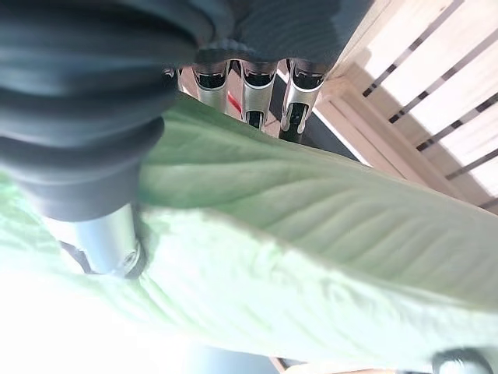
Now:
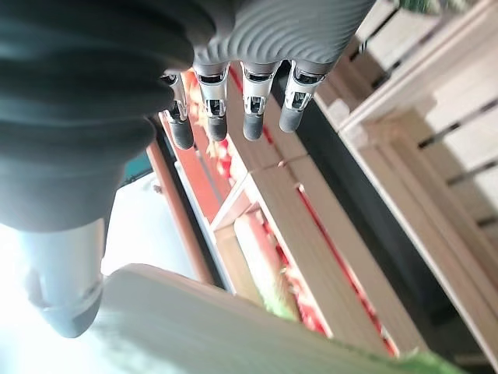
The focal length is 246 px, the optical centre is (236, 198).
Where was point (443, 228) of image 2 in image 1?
[395, 158]
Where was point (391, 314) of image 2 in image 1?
hidden
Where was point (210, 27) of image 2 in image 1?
on the gripper
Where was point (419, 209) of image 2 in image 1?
[374, 147]
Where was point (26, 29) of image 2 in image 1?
on the gripper
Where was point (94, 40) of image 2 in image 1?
on the gripper
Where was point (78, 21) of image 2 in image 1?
on the gripper
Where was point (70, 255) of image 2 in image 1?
on the gripper
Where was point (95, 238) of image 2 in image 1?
on the gripper
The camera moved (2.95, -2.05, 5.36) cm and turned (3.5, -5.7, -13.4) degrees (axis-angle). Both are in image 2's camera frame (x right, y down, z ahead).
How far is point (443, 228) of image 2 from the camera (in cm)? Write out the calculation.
Same point in image 1: (395, 158)
Lens distortion: small
Without the rotation = (395, 158) rotated by (-3.5, 5.7, 13.4) degrees = (435, 214)
Disparity in y = 214 - 228 = -14 px
Pixels from centre = 214 - 198 = 16 px
Depth = (focal length · move down - pixels from centre · move ahead) / disparity = (246 · (-2.05) - 16 · 5.36) / (-14) = (-504.3 - 85.76) / (-14) = -590.06 / (-14) = 42.1 cm
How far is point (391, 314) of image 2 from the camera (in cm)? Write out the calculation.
Same point in image 1: hidden, so can't triangulate
Estimated depth ≈ 38.1 cm
